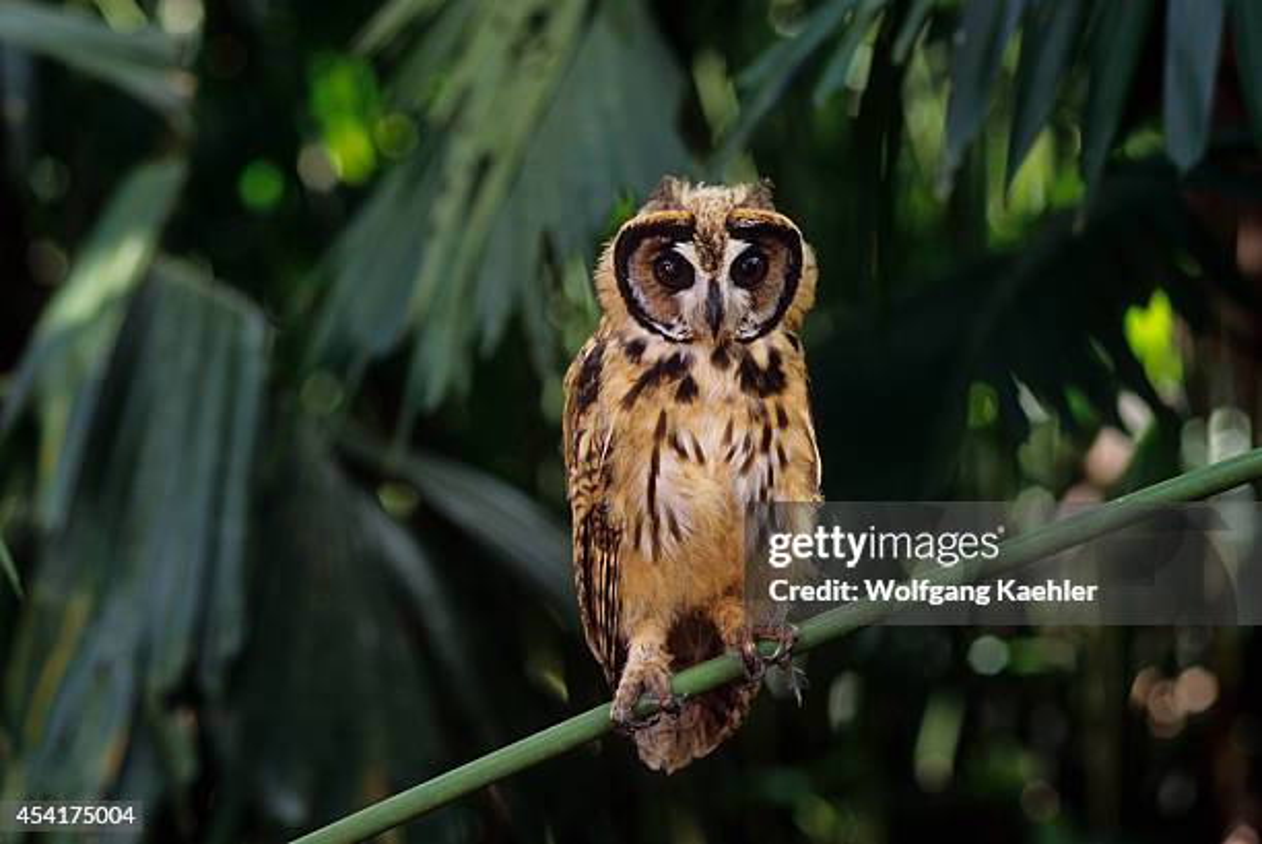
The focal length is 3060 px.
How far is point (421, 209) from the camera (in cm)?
247.2
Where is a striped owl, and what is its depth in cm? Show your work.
Position in the image: (687, 446)
Opposite edges: (654, 764), (712, 186)
Span in the image = √((712 - 654)² + (764 - 186)²) = 581 px
True span ≈ 32.0 cm
Distance = focal length × true span / span in the image = 3060 × 32.0 / 581 = 168.5 cm
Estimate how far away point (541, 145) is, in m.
2.35
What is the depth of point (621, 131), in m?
2.35
